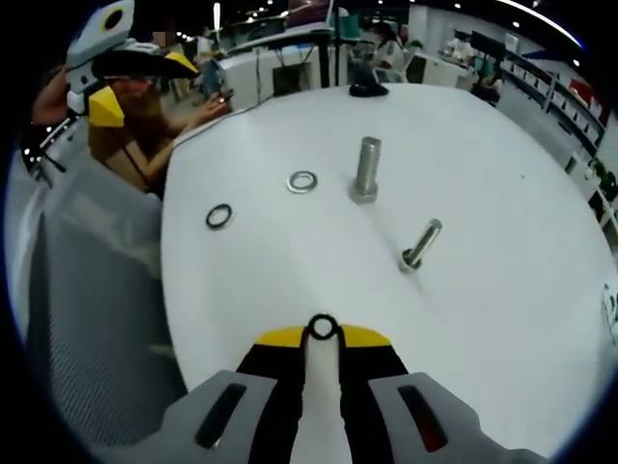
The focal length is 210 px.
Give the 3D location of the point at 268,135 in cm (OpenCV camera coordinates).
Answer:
(-7.8, -16.6, 30.5)

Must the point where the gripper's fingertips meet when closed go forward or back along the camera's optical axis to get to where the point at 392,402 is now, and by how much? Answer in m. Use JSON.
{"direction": "back", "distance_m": 0.083}

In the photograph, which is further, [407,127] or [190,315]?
[407,127]

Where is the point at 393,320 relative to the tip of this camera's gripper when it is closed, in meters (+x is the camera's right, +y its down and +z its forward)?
(0.056, 0.004, 0.017)

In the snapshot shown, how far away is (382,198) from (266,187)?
0.436 feet

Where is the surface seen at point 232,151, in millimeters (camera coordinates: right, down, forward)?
(-134, -136, 288)

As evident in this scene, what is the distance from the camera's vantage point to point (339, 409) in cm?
10.7

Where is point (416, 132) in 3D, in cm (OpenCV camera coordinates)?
(17.7, -18.2, 29.7)

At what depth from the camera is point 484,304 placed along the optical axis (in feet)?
0.447

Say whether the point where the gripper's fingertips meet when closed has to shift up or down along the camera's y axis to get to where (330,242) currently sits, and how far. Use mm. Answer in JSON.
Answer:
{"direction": "up", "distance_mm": 56}

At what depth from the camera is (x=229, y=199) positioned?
0.226 m

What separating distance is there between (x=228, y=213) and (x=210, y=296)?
0.095 m

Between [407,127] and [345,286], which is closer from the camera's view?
[345,286]

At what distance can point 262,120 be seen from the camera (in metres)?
0.346

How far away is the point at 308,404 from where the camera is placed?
111mm

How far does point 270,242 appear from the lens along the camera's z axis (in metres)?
0.189

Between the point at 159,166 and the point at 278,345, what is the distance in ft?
2.027

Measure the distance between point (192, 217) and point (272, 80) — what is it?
2007 mm

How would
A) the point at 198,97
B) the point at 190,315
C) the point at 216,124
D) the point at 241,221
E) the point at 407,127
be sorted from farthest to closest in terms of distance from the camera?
the point at 198,97 → the point at 216,124 → the point at 407,127 → the point at 241,221 → the point at 190,315

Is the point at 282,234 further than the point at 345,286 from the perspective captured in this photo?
Yes

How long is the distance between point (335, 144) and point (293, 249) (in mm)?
179

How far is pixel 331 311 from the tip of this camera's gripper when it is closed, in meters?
0.027

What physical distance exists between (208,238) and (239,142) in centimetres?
19.2

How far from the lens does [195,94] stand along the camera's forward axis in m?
3.284

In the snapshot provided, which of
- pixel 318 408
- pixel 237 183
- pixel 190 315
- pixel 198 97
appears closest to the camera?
pixel 318 408

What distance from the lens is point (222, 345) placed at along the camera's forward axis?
13.7 cm

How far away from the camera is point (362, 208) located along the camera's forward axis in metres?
0.205
